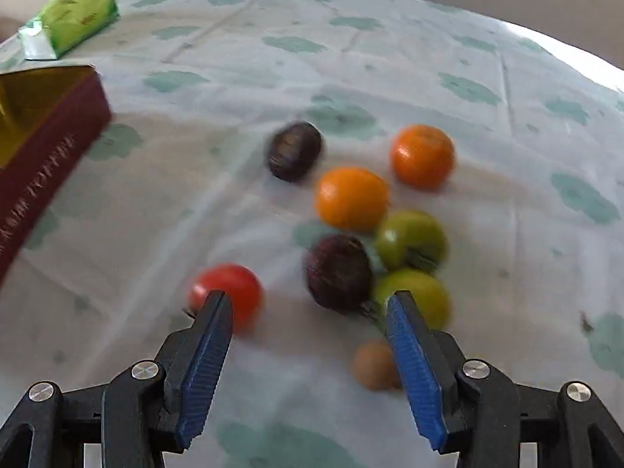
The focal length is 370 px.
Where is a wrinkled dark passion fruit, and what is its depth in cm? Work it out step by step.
Location: (296, 147)
Edge pixels: (277, 178), (309, 123)
Size in pixels = √((309 - 277)² + (178 - 123)²) = 64 px
Real size ≈ 3.8 cm
Distance = focal length · real size / size in pixels = 370 · 3.8 / 64 = 22.0 cm
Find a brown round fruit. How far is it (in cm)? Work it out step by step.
Location: (339, 277)
Edge pixels: (339, 234), (339, 311)
Size in pixels = 311 - 234 = 77 px
Real size ≈ 3.6 cm
Distance = focal length · real size / size in pixels = 370 · 3.6 / 77 = 17.3 cm
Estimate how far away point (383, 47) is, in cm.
36.4
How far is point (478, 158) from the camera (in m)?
0.250
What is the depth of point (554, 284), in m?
0.181
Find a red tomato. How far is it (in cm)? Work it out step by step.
Location: (233, 279)
Edge pixels: (195, 279), (259, 308)
Size in pixels = √((259 - 195)² + (308 - 279)²) = 70 px
Real size ≈ 3.1 cm
Distance = focal length · real size / size in pixels = 370 · 3.1 / 70 = 16.4 cm
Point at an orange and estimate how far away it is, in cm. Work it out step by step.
Location: (352, 195)
Edge pixels: (316, 194), (387, 203)
Size in pixels = √((387 - 316)² + (203 - 194)²) = 72 px
Real size ≈ 3.8 cm
Distance = focal length · real size / size in pixels = 370 · 3.8 / 72 = 19.5 cm
